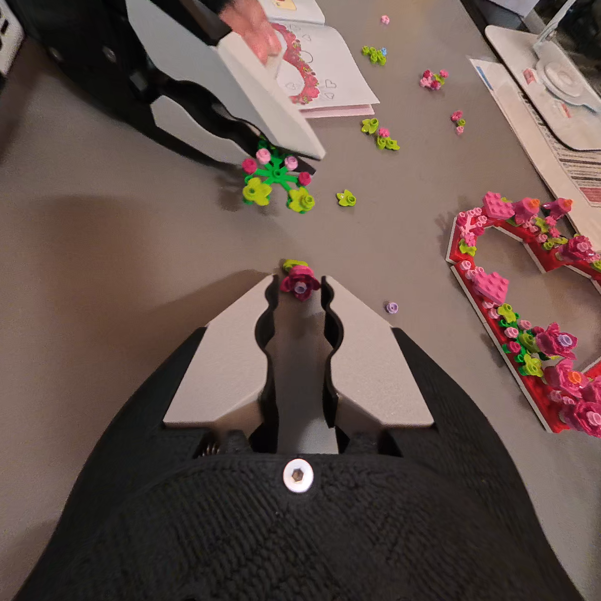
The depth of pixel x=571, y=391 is 15.7cm.
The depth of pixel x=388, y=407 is 6.7cm.
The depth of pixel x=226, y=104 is 12.4cm.
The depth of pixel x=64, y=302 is 12.7cm.
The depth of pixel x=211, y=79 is 11.7cm.
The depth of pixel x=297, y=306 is 15.7cm.
